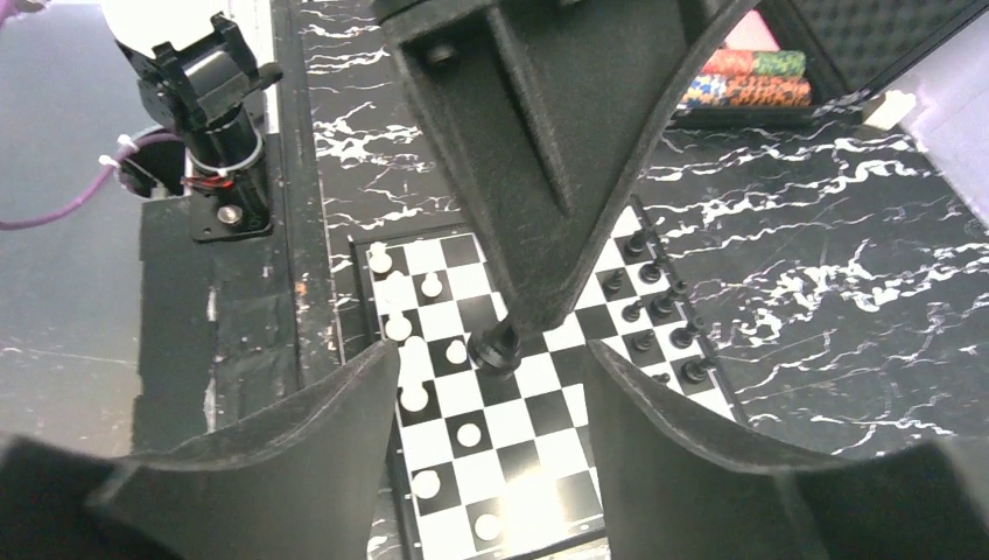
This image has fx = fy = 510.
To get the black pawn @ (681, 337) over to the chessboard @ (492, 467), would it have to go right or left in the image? left
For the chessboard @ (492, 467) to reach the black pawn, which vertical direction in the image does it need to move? up
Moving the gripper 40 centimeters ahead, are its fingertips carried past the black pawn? Yes.
